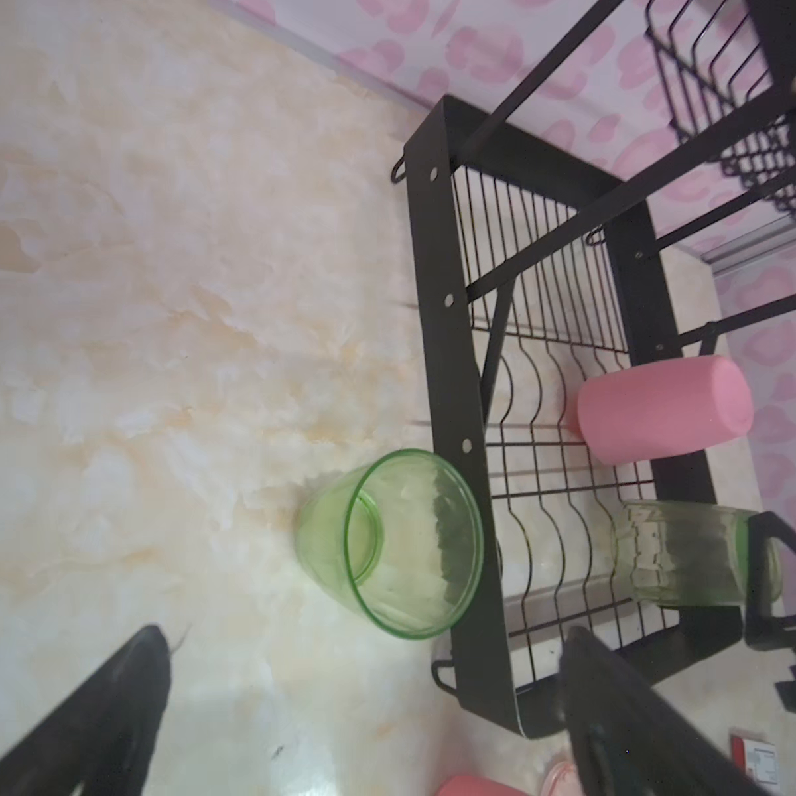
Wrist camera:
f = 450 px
Seen from the wrist camera, the pink cup at pixel x=666, y=407 is offset from the fingertips by 241 millimeters right.
Compared with the jaws, the dish rack at pixel x=790, y=89 is off to the right.
To line up with the green cup at pixel x=392, y=545, the gripper must shift right.
